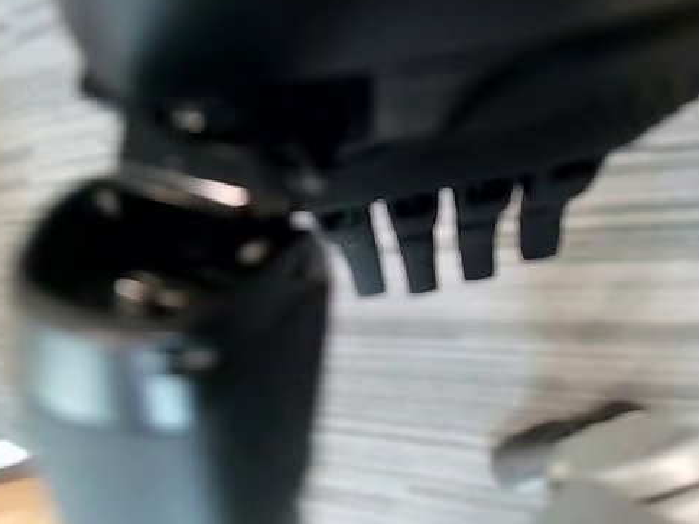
(1) How much farther from the camera is the spot at <530, 399> than the spot at <374, 91> (centimetres)? Just the number.
Solution: 51.2
(2) Let me know the depth of the spot at <487, 293>. Report lengths in centimetres. Just the number.
Solution: 59.1
(3) What is the depth value of the spot at <472, 334> (centimetres)? Just the number.
Solution: 59.5
